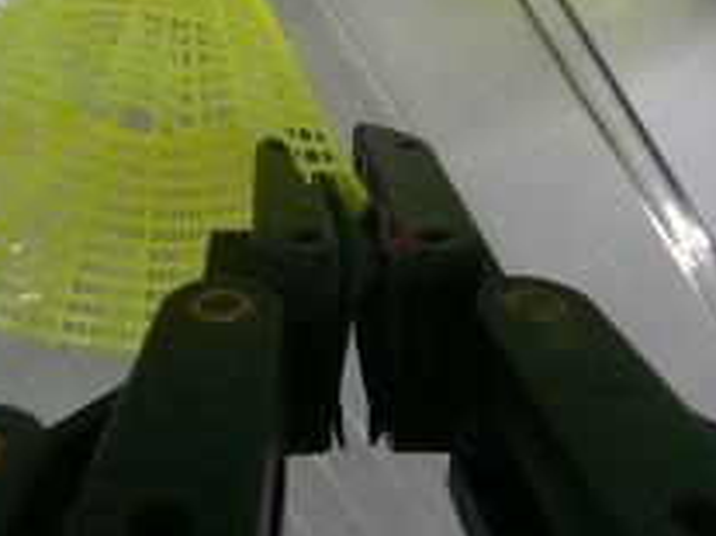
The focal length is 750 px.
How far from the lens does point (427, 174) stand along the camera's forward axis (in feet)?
0.324

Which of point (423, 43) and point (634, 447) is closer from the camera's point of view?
point (634, 447)

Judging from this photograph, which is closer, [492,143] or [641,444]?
[641,444]

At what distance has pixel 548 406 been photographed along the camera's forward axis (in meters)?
0.063

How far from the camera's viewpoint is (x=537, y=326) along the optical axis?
7.4 cm

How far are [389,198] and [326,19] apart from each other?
0.198 feet

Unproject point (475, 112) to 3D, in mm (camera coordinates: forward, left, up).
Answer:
(144, -22, 30)

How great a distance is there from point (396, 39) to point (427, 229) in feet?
0.222

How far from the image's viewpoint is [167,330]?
0.070 meters

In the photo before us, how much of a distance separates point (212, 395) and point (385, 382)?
28 millimetres

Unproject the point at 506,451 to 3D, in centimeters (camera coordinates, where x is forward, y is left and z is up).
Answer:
(7.1, -1.4, -1.7)

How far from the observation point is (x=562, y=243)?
0.492 feet

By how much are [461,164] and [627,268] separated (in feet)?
0.130

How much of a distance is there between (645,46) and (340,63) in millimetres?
60

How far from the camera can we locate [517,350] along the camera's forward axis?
0.229 feet

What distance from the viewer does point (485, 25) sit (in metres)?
0.142

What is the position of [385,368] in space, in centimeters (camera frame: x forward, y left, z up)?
(8.6, -0.3, -1.1)

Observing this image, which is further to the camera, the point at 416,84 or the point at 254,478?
the point at 416,84

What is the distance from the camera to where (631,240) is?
5.99 inches

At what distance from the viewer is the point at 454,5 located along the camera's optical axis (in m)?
0.141
